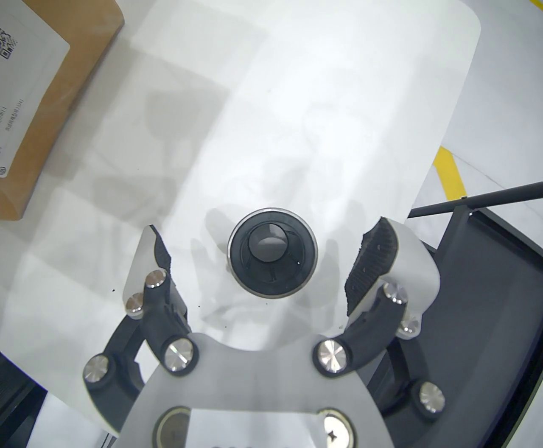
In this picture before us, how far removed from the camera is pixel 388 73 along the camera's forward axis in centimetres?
18.6

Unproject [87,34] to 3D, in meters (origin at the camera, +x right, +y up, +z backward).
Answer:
(-0.159, 0.166, -0.164)

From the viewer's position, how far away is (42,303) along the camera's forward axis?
18.1 cm

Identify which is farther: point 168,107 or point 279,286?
point 168,107

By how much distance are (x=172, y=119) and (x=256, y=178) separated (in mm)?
96

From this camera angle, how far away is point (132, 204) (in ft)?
0.603

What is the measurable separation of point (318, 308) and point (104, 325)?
0.196m

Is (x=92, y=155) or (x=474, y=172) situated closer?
(x=92, y=155)

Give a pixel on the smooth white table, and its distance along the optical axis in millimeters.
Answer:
(297,106), 185 millimeters

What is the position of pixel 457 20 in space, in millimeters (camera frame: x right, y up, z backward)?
(214, 217, -187)

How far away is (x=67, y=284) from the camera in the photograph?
181 mm

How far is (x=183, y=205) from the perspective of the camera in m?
0.184

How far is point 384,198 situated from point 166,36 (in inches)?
10.32

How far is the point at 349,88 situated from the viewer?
0.185m

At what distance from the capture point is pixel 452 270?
37.7 centimetres

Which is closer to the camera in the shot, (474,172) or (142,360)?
(142,360)

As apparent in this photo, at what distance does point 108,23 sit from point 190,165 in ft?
0.531

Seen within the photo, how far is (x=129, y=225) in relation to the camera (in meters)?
0.183
